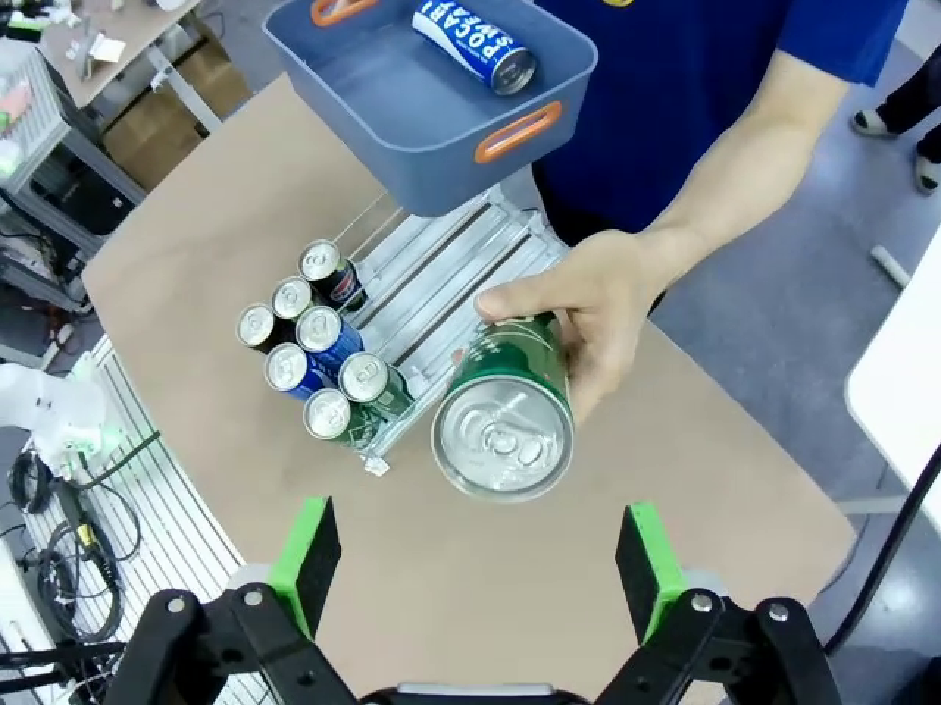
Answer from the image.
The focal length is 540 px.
Q1. how far is it the green can at (338, 419) to the blue-grey bin at (360, 91)
Use centimeters. Digits only.
A1. 32.6

Q2. Which is closer to where the photo was taken from, the green can at (338, 419) or the blue can at (478, 44)?
A2. blue can

Q3. Not the length, the width: how wide is the green can at (338, 419), in centimeters? Digits only.
A3. 4.3

